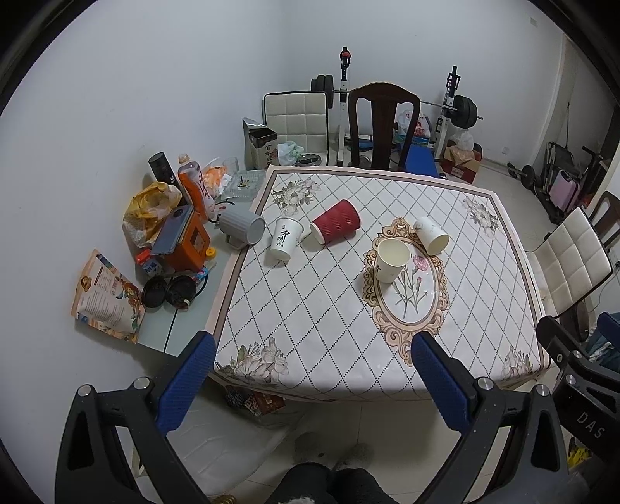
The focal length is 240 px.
### To crop away whatever lies beyond the grey ribbed mug, on the side opposite the white paper cup at [391, 260], which edge of the image would you trim, left or right?
left

### Two claims: the red ribbed cup at [336, 227] is to the left of the grey ribbed mug, or the red ribbed cup at [336, 227] is to the right of the grey ribbed mug, from the camera's view. Which direction appears in the true claim: right or left?
right

